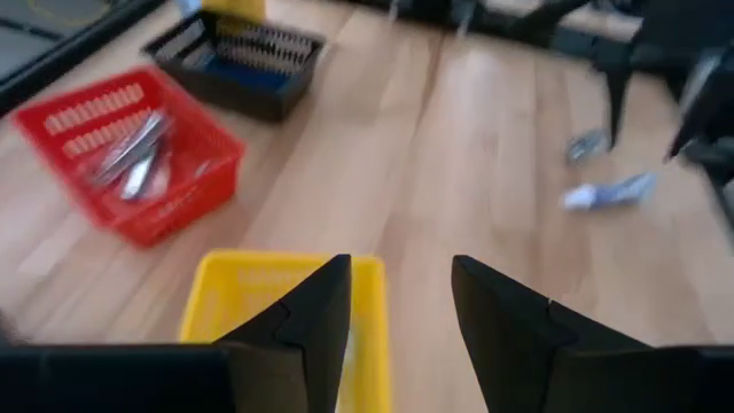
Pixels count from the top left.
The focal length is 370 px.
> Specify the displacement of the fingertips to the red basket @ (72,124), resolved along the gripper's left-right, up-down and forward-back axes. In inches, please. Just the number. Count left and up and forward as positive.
[+10.4, +0.7, +8.7]
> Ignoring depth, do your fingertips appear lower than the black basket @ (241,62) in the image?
yes
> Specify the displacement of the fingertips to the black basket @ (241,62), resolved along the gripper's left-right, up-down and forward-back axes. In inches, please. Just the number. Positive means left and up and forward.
[+6.5, +2.8, +14.8]
